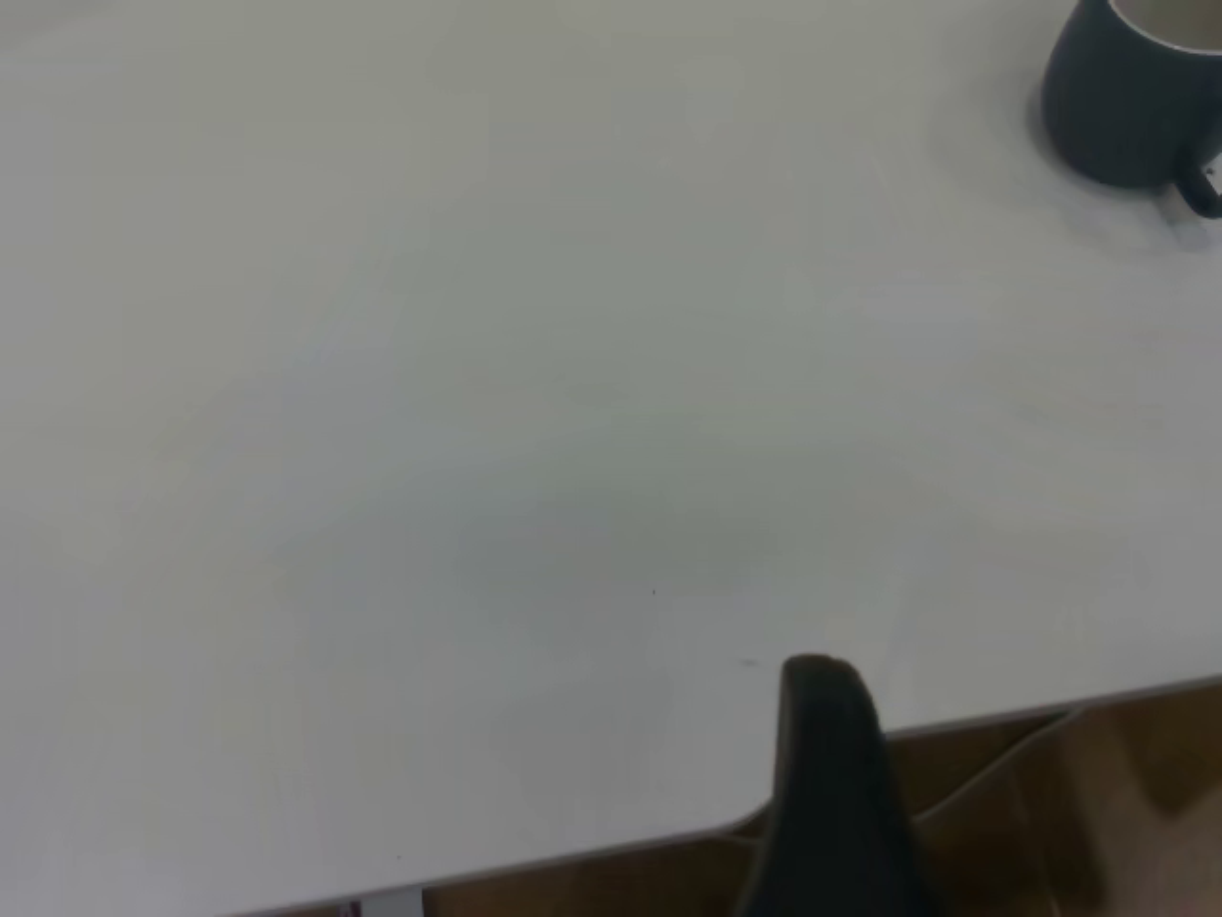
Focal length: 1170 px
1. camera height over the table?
The camera is at 45.5 cm.
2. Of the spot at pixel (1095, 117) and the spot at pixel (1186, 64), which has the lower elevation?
It's the spot at pixel (1095, 117).
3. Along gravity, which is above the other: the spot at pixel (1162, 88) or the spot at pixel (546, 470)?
It's the spot at pixel (1162, 88).
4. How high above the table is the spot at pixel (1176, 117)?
It's 5.0 cm up.
